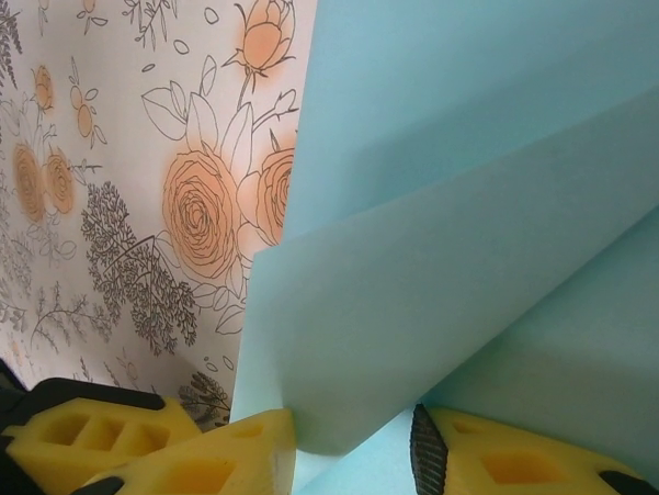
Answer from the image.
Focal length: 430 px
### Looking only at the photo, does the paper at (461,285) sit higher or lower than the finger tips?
In the photo, the paper at (461,285) appears higher than the finger tips.

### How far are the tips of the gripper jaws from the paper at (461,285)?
Around 0.042 metres to the paper at (461,285).

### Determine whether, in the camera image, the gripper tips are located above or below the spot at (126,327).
In the camera image, the gripper tips are below the spot at (126,327).

